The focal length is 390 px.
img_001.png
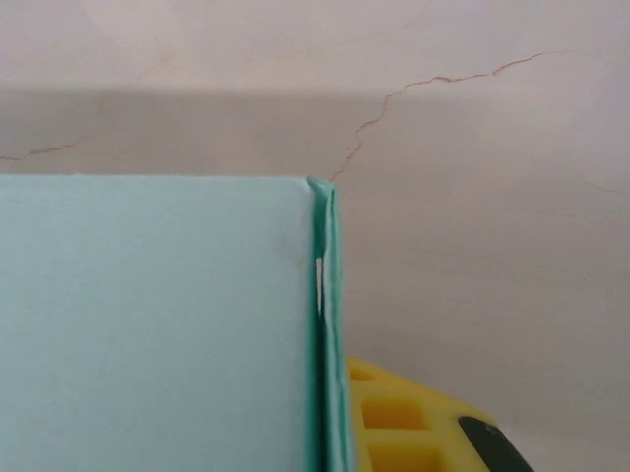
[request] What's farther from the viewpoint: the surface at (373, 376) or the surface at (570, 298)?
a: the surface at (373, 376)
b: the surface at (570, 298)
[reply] b
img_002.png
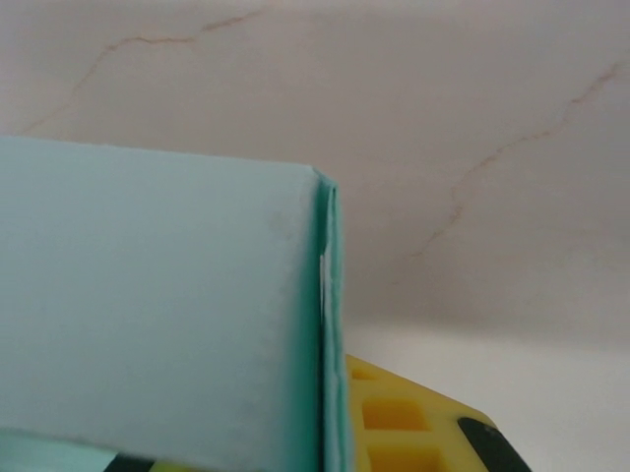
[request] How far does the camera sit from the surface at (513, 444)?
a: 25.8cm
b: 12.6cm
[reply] b
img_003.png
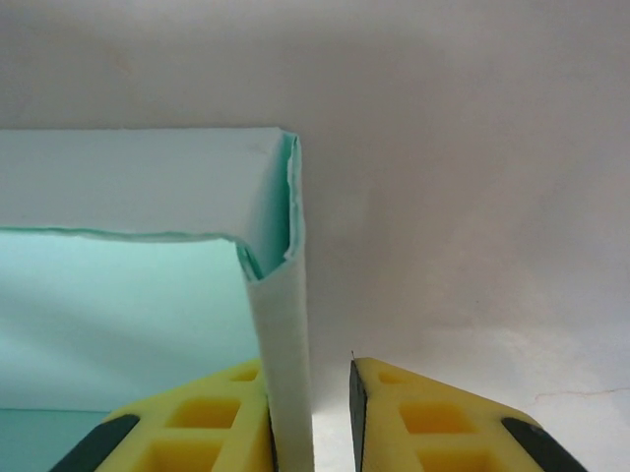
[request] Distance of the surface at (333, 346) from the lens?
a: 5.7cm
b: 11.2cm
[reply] b
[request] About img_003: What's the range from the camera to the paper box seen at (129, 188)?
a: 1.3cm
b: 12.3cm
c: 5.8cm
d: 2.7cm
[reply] c
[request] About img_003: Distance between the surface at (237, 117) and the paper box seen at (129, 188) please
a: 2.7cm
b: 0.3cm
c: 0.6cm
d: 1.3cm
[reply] a
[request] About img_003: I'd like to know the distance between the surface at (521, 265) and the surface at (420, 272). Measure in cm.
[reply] 2.4cm.
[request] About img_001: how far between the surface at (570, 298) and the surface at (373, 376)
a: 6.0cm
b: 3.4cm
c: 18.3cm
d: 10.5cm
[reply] d
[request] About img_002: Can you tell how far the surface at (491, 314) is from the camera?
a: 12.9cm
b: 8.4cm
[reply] a
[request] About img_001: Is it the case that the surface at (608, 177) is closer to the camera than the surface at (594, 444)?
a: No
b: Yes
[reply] a
